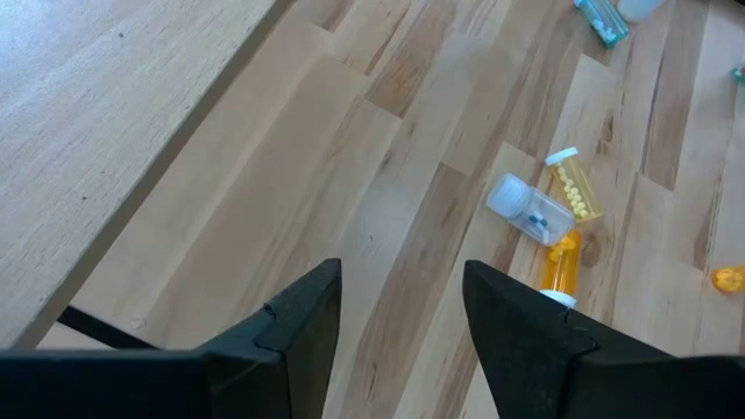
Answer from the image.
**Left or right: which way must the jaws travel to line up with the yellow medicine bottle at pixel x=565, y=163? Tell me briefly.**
Right!

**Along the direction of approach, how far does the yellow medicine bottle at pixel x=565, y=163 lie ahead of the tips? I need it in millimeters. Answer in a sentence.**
It's 226 mm.

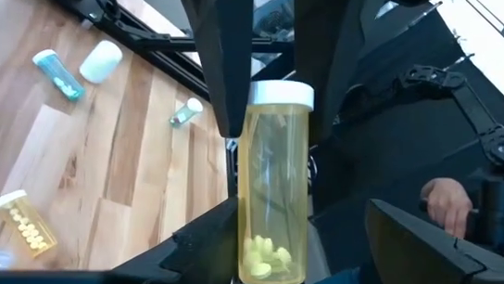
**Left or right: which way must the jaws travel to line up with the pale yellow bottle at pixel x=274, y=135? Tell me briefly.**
Left!

